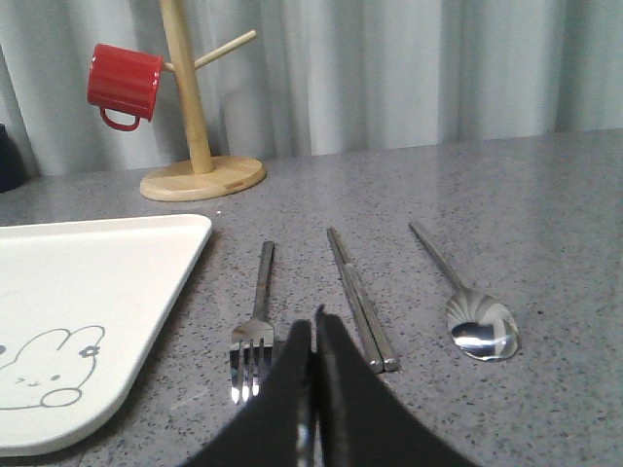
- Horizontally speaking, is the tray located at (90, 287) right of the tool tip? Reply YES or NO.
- NO
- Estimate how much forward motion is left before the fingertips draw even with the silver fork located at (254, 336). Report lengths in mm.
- 128 millimeters
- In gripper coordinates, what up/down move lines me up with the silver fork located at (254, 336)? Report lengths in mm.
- 81 millimeters down
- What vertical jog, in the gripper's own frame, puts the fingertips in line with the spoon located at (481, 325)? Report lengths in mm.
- 75 millimeters down
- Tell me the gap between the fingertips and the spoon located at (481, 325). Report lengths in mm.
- 176 millimeters
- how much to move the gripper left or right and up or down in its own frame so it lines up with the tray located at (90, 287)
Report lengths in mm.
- 166 millimeters left / 100 millimeters down
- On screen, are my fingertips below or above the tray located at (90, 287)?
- below
